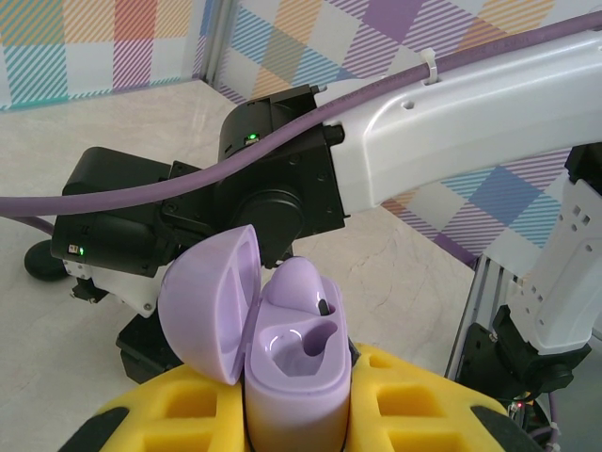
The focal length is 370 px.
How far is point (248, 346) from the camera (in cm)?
7.2
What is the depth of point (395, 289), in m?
0.569
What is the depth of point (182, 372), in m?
0.072
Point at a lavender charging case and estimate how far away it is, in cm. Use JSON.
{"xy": [224, 325], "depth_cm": 6.6}
